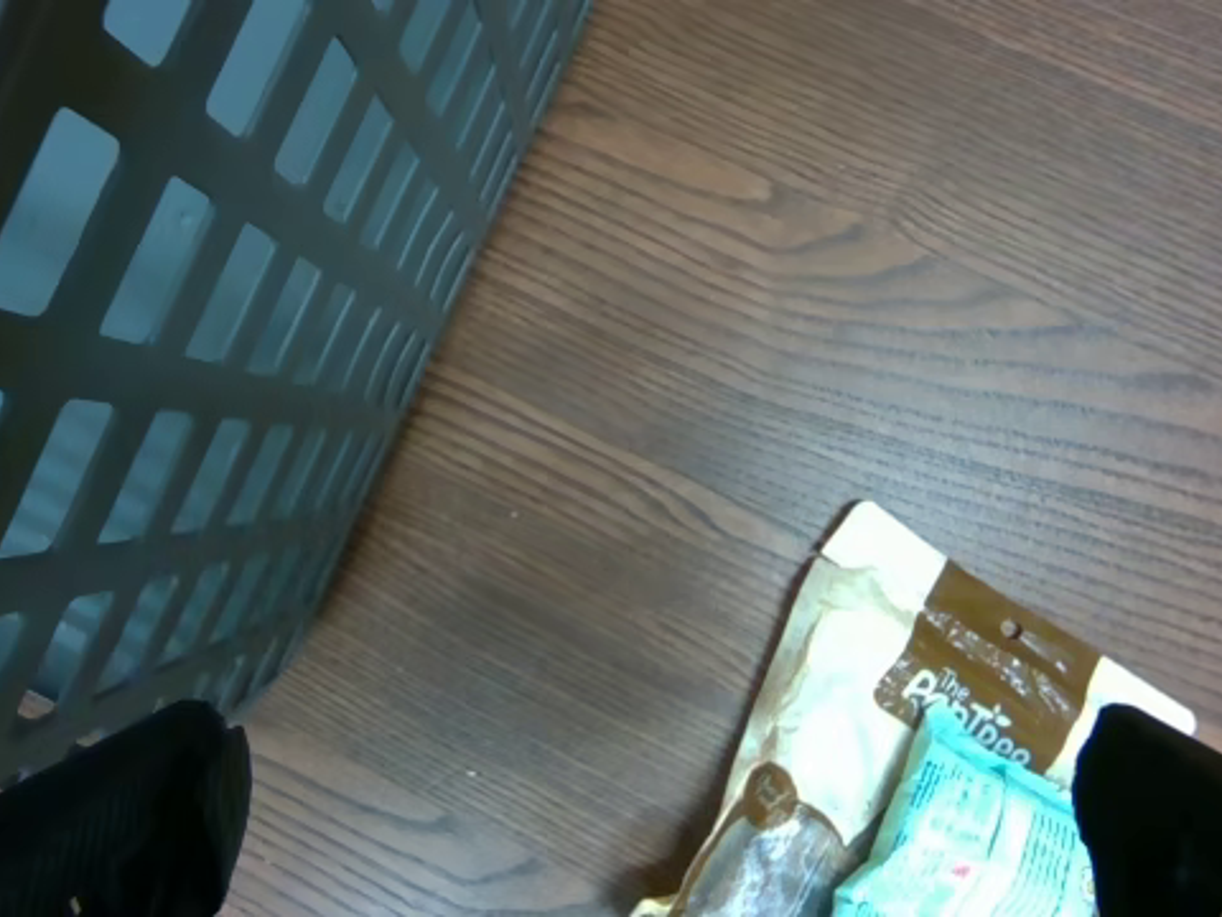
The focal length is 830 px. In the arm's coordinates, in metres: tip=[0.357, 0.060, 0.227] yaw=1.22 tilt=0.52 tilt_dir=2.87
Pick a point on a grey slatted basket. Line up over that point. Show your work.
Grey slatted basket: at (133, 347)
Spot straight below the gripper: (655, 582)
Offset right in the image ≈ -0.083 m
Offset up in the image ≈ 0.054 m
Image right, in the arm's axes = (cos(yaw), sin(yaw)) = (cos(1.22), sin(1.22)) = (0.344, 0.939)
Image up, in the arm's axes = (-sin(yaw), cos(yaw)) = (-0.939, 0.344)
Move = offset right × image right + offset up × image up = -0.083 × (0.344, 0.939) + 0.054 × (-0.939, 0.344) = (-0.079, -0.059) m
Goal = tip + move = (0.357, 0.060) + (-0.079, -0.059) = (0.278, 0.001) m
Distance to move = √((-0.079)² + (-0.059)²) = 0.099 m
Lined up already (within 0.02 m)? 0.099 ≥ 0.02, so no
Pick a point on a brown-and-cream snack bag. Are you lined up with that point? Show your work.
Brown-and-cream snack bag: at (910, 638)
Spot straight below the gripper: (655, 582)
Offset right in the image ≈ 0.095 m
Offset up in the image ≈ -0.018 m
Image right, in the arm's axes = (cos(yaw), sin(yaw)) = (cos(1.22), sin(1.22)) = (0.344, 0.939)
Image up, in the arm's axes = (-sin(yaw), cos(yaw)) = (-0.939, 0.344)
Move = offset right × image right + offset up × image up = 0.095 × (0.344, 0.939) + (-0.018) × (-0.939, 0.344) = (0.050, 0.083) m
Goal = tip + move = (0.357, 0.060) + (0.050, 0.083) = (0.407, 0.143) m
Distance to move = √(0.050² + 0.083²) = 0.097 m
Lined up (within 0.02 m)? 0.097 ≥ 0.02, so no
